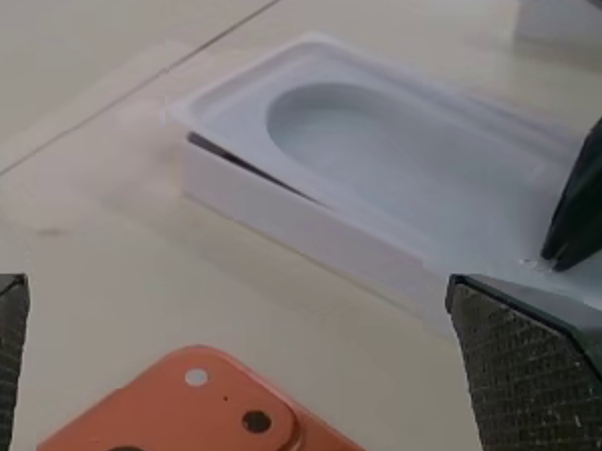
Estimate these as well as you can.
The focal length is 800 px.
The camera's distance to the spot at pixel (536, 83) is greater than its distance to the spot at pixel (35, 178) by 0.068 m.
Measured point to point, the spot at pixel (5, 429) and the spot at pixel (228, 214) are 0.192 m apart.
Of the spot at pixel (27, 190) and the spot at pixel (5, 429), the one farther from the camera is the spot at pixel (27, 190).
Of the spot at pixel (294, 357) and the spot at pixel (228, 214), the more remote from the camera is the spot at pixel (228, 214).
